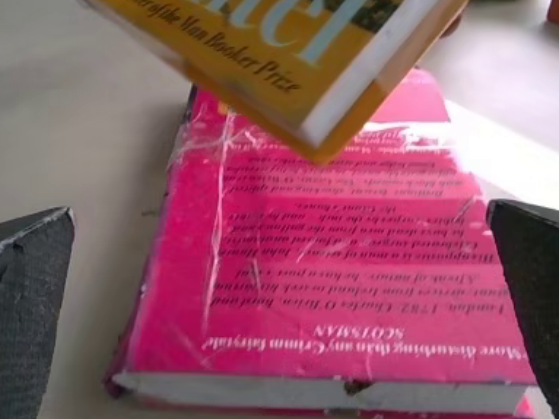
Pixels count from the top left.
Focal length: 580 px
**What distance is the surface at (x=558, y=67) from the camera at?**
About 436 millimeters.

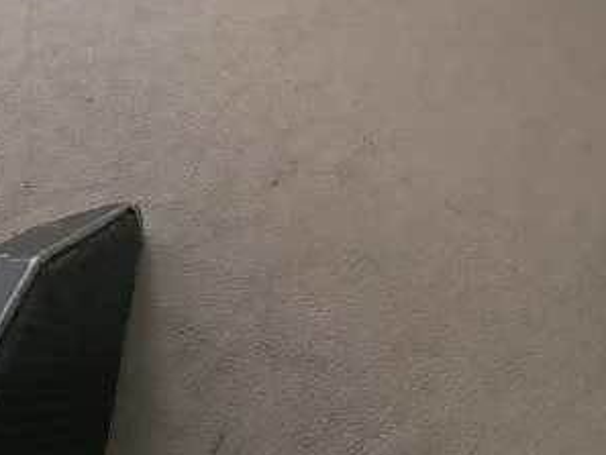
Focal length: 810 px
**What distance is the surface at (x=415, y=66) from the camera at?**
About 115 millimeters.

